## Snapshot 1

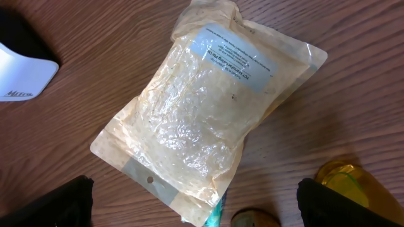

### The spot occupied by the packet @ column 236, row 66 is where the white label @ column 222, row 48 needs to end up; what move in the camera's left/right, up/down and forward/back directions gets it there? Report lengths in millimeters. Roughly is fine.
13 mm to the right, 15 mm down, 4 mm forward

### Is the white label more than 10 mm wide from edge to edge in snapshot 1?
yes

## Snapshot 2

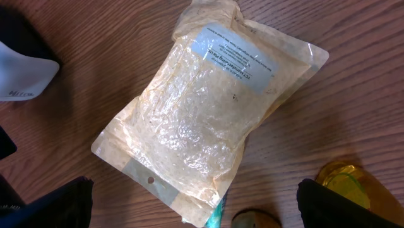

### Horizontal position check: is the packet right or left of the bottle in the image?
left

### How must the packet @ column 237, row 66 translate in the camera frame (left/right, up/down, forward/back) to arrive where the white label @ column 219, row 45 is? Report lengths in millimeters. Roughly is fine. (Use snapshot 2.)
17 mm to the left, 18 mm up, 5 mm back

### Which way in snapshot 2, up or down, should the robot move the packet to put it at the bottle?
down

